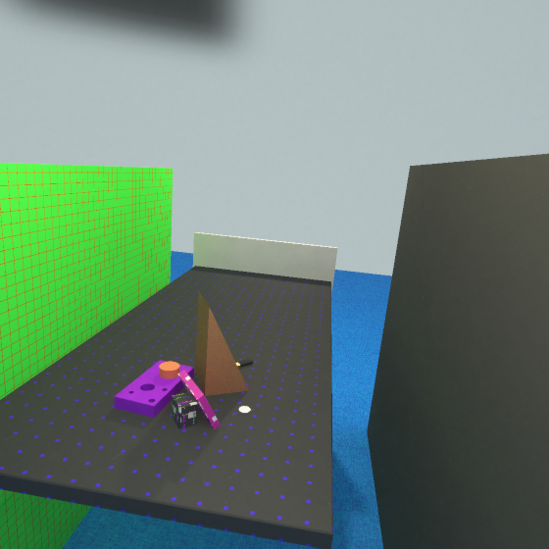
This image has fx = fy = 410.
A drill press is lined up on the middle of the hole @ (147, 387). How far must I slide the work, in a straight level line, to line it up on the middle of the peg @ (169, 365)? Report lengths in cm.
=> 6.6 centimetres
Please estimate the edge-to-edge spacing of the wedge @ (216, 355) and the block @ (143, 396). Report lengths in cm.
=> 0.7 centimetres
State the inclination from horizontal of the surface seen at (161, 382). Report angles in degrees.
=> 2 deg
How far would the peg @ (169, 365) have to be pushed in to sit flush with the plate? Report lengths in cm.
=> 1.9 centimetres
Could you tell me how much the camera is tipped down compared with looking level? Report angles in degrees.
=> 14 deg
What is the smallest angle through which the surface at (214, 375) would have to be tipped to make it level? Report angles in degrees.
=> 90 deg
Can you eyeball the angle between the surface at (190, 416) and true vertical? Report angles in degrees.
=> 0 deg
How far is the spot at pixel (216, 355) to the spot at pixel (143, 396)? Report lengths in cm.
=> 15.7 centimetres
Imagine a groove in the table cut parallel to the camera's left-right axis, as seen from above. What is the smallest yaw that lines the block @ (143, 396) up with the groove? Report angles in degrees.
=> 75 deg
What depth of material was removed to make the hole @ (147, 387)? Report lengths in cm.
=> 1.4 centimetres
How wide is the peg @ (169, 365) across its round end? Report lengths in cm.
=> 4.2 centimetres
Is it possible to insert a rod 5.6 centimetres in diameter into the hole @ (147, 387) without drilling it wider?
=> no
